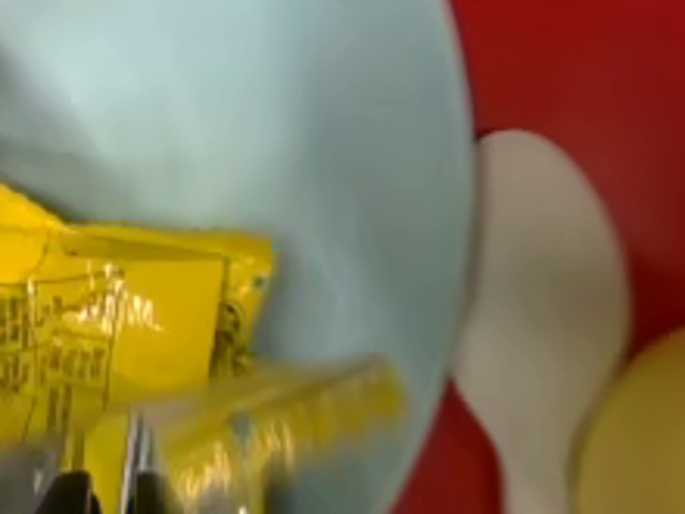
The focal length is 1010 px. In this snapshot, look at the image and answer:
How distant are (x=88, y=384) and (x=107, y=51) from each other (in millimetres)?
52

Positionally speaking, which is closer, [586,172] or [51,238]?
[51,238]

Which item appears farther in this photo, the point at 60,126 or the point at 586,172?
the point at 586,172

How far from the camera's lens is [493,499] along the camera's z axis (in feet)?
0.630

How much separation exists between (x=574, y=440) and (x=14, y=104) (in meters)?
0.112

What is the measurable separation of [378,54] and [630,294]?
69 millimetres

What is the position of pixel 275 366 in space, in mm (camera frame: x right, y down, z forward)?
(-11, 17, 159)

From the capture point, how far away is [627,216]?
0.632 feet

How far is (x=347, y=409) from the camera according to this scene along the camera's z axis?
0.153 m

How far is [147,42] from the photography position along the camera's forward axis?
0.512 feet

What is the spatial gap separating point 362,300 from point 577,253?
39mm

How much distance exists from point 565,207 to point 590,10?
0.035m

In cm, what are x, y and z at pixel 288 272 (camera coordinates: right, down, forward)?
(-0.9, 0.2, 16.7)

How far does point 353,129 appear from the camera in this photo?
162mm

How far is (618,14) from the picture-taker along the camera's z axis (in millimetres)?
186

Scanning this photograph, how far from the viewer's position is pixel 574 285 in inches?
7.09

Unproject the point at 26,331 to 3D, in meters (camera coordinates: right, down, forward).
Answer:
(-0.046, 0.011, 0.143)

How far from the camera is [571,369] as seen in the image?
0.183 metres

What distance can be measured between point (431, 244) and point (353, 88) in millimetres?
27

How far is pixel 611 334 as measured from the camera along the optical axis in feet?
0.610
